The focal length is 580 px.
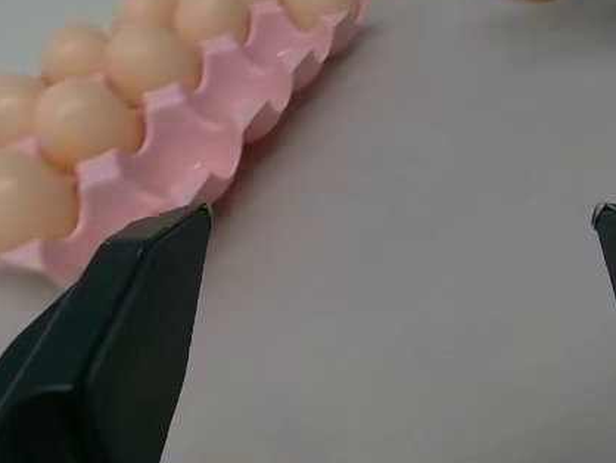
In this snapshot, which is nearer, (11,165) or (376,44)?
(11,165)

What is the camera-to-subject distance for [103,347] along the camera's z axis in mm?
64

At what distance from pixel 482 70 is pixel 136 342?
0.883 ft

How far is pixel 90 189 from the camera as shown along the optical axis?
229 millimetres

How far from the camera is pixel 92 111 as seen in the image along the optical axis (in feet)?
0.802

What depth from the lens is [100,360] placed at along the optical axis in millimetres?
63

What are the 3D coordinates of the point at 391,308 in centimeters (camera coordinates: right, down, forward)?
(2.9, 2.7, 20.2)

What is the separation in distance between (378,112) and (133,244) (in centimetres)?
22.4

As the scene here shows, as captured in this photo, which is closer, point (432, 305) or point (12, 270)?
point (432, 305)

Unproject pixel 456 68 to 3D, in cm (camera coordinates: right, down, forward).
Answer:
(7.9, -8.7, 30.0)

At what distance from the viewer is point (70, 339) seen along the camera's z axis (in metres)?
0.065

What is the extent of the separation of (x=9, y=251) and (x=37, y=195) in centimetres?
2.3

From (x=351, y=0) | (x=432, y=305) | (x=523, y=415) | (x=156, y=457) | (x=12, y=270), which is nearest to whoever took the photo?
(x=156, y=457)

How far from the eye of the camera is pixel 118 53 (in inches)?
10.73

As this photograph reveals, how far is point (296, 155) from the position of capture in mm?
273

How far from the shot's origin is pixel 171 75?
0.269m

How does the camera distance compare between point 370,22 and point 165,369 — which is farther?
point 370,22

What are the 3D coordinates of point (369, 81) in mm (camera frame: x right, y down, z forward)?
(33, -80, 307)

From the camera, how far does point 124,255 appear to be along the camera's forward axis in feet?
0.248

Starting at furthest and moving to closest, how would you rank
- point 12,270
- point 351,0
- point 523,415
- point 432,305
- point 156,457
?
1. point 351,0
2. point 12,270
3. point 432,305
4. point 523,415
5. point 156,457

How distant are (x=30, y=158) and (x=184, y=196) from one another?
0.063 m

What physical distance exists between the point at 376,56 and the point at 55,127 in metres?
0.174
